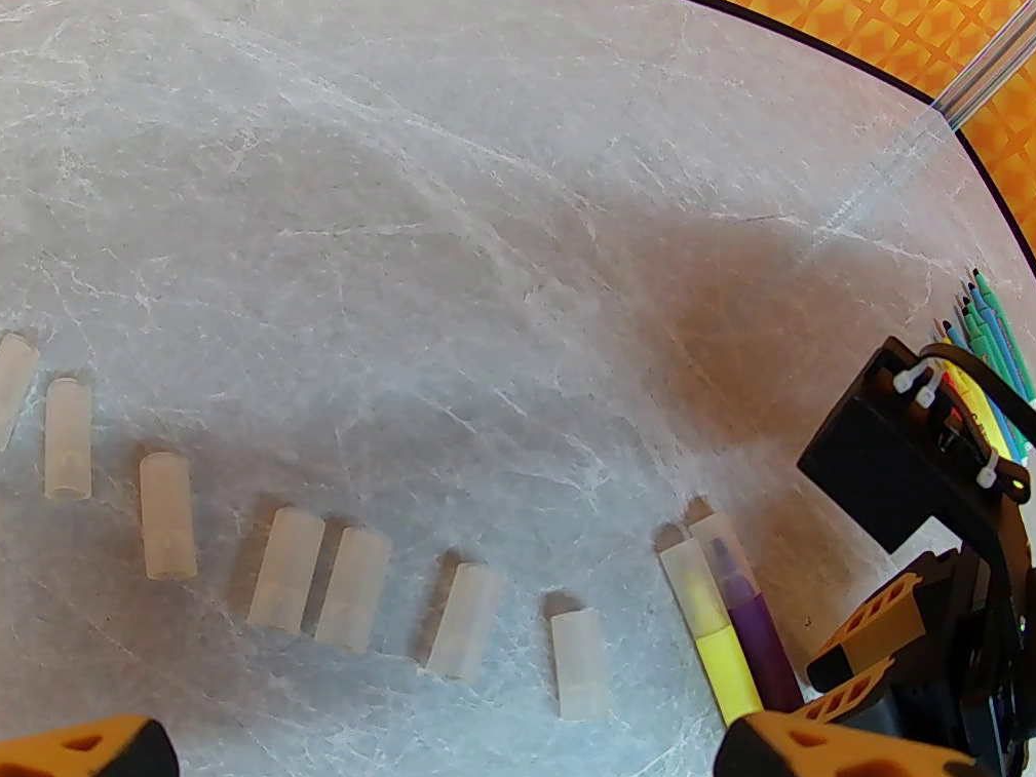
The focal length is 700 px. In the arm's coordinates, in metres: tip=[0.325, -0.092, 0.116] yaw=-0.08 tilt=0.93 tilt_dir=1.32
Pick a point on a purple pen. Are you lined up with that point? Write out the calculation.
Purple pen: pixel (776, 685)
Spot straight below the gripper: (310, 719)
Offset right in the image: about 0.166 m
Offset up in the image: about 0.000 m
Image right, in the arm's axes = (cos(yaw), sin(yaw)) = (cos(-0.08), sin(-0.08)) = (0.997, -0.080)
Image up, in the arm's axes = (-sin(yaw), cos(yaw)) = (0.080, 0.997)
Move = offset right * image right + offset up * image up = 0.166 * (0.997, -0.080) + 0.000 * (0.080, 0.997) = (0.166, -0.013) m
Goal = tip + move = (0.325, -0.092) + (0.166, -0.013) = (0.491, -0.105) m
Distance to move = sqrt(0.166^2 + (-0.013)^2) = 0.167 m
Lined up (within 0.02 m)? 0.167 >= 0.02, so no
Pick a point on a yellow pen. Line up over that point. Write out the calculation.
Yellow pen: pixel (685, 560)
Spot straight below the gripper: (310, 719)
Offset right in the image: about 0.129 m
Offset up in the image: about 0.051 m
Image right, in the arm's axes = (cos(yaw), sin(yaw)) = (cos(-0.08), sin(-0.08)) = (0.997, -0.080)
Image up, in the arm's axes = (-sin(yaw), cos(yaw)) = (0.080, 0.997)
Move = offset right * image right + offset up * image up = 0.129 * (0.997, -0.080) + 0.051 * (0.080, 0.997) = (0.133, 0.041) m
Goal = tip + move = (0.325, -0.092) + (0.133, 0.041) = (0.458, -0.051) m
Distance to move = sqrt(0.133^2 + 0.041^2) = 0.139 m
Lined up to begin with (within 0.02 m)? 0.139 >= 0.02, so no
